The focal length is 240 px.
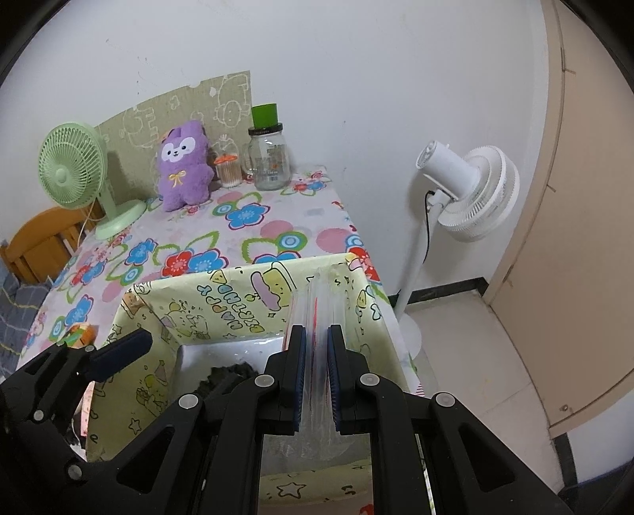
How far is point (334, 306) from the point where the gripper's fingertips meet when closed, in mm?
23

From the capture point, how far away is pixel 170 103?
431 mm

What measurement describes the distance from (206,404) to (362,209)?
73.8cm

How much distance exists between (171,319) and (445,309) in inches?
48.82

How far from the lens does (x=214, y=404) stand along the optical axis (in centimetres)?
7.0

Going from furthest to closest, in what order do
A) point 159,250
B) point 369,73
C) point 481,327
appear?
point 481,327
point 369,73
point 159,250

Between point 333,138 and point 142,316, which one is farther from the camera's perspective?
point 333,138

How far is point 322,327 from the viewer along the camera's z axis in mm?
131

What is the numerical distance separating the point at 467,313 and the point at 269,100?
4.145ft

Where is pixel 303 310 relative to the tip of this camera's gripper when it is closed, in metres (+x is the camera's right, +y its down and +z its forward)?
(-0.008, -0.013, 0.015)

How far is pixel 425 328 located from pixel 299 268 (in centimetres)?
106.5

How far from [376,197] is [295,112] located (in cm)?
35.6

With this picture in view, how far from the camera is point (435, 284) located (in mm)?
1077

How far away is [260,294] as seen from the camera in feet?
0.62

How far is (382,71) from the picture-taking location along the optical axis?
0.46 m

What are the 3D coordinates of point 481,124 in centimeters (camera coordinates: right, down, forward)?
(54.3, -48.1, 55.1)

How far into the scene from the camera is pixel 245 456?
4.5 cm

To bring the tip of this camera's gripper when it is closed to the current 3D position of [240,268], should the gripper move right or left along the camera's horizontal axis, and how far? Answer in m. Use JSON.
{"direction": "left", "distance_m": 0.056}

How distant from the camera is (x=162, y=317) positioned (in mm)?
190

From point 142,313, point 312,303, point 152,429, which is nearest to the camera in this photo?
point 152,429

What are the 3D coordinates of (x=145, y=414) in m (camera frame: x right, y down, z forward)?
(-0.136, 0.115, 0.135)

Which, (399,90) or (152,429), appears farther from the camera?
(399,90)

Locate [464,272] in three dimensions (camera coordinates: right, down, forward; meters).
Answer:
(0.738, 0.004, 1.047)

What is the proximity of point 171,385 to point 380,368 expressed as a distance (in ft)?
0.64

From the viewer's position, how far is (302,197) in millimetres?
473

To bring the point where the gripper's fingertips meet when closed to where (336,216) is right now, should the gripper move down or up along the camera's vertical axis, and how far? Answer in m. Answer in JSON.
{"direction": "up", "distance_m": 0.131}

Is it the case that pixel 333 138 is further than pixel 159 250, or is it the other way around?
pixel 333 138
